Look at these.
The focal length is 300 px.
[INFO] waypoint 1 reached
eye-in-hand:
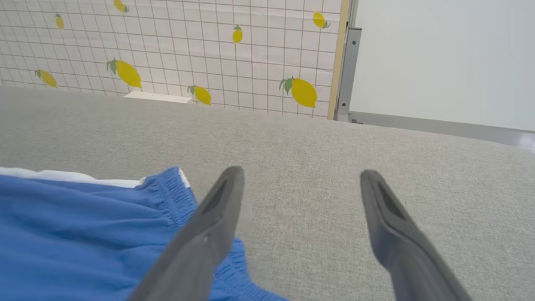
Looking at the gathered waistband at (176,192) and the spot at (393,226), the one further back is the gathered waistband at (176,192).
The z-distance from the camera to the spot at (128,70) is 100.6 cm.
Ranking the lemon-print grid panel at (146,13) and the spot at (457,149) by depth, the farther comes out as the lemon-print grid panel at (146,13).
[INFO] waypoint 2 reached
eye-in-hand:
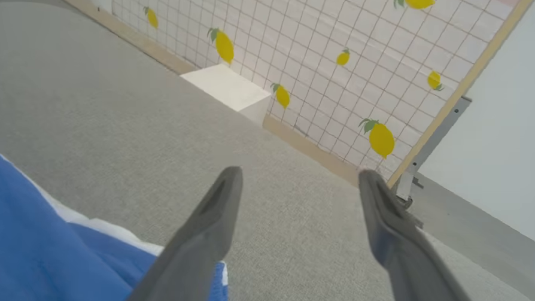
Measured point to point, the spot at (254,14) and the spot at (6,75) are 66.4 cm apart.
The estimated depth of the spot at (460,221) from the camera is 94.2 cm.
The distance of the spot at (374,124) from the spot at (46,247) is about 77.2 cm.
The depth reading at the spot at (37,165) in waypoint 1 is 29.9 cm.
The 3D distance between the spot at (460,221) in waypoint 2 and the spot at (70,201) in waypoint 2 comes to 108.0 cm.
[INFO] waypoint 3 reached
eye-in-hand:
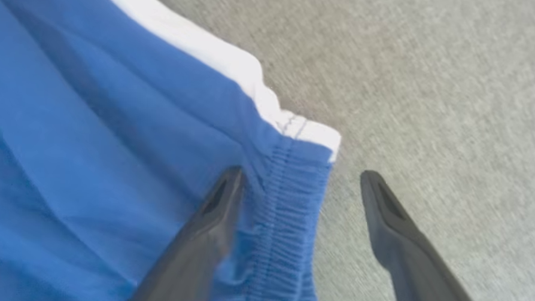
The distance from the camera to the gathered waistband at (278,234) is 10.6 cm.
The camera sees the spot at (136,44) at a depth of 10.2 cm.
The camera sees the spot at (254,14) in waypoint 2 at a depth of 87.6 cm.
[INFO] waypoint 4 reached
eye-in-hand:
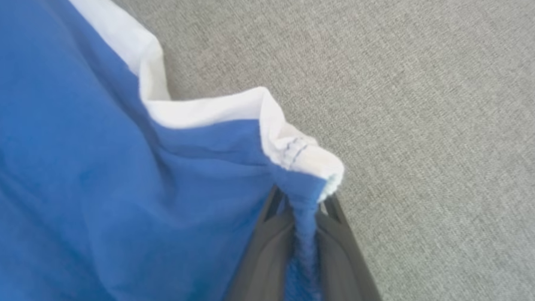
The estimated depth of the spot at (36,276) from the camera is 11.2 cm.
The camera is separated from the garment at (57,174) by 11.5 cm.
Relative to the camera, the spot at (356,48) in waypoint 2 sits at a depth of 75.4 cm.
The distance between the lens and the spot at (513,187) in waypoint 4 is 13.7 cm.
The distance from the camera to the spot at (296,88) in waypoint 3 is 11.2 cm.
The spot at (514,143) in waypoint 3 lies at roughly 12.1 cm from the camera.
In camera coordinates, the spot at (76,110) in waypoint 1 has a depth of 41.4 cm.
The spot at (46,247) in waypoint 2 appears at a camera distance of 18.5 cm.
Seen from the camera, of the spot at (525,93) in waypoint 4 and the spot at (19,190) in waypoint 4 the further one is the spot at (525,93) in waypoint 4.
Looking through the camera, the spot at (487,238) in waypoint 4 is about 13.2 cm away.
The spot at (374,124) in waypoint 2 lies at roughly 81.0 cm from the camera.
